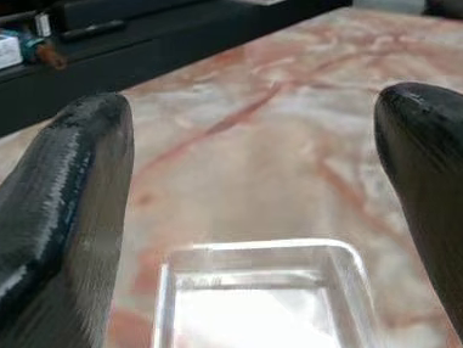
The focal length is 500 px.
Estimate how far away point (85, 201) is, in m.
0.064
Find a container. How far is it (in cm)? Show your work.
Location: (265, 318)
Edge pixels: (155, 326), (375, 314)
Apparent size = sqrt((375 - 155)^2 + (326 - 314)^2) = 220 px
Physical size ≈ 10.4 cm
Distance from the camera = focal length * physical size / apparent size = 500 * 10.4 / 220 = 23.6 cm
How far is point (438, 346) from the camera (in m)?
0.218
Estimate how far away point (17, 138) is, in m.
0.432
